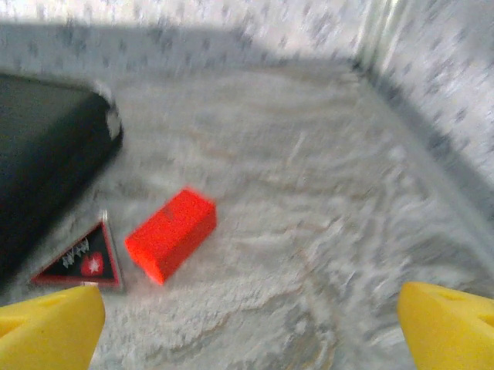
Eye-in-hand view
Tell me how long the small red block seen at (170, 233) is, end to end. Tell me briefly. It measures roughly 0.064m.
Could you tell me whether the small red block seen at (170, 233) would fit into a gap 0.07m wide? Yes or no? yes
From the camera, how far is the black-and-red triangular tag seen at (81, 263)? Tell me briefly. Its depth is about 0.205m.
